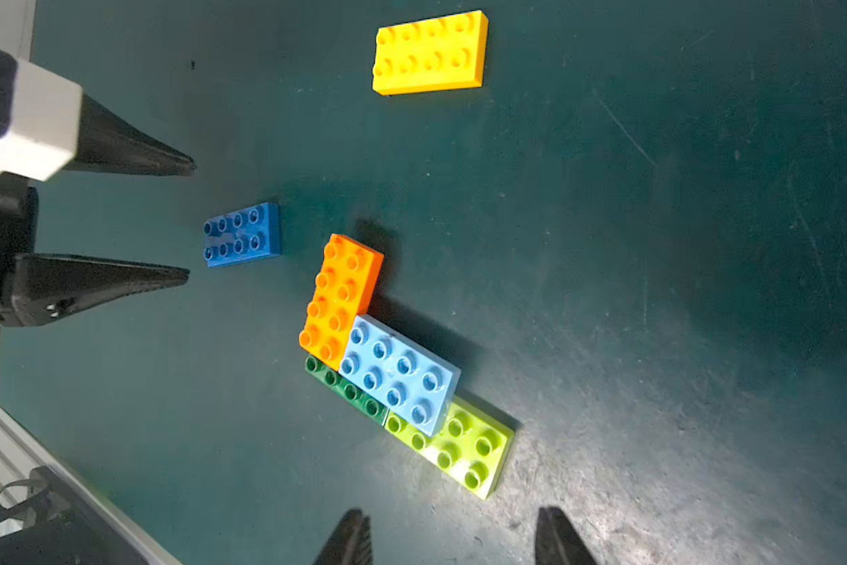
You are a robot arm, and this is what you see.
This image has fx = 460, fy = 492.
Q: Let me know the depth of the lego seen at 427,53. (Unit: inches)
A: 9.6 inches
Q: Is the breadth of the lego seen at 427,53 smaller than 3 inches? Write 1 for yes and 0 for no.
A: 1
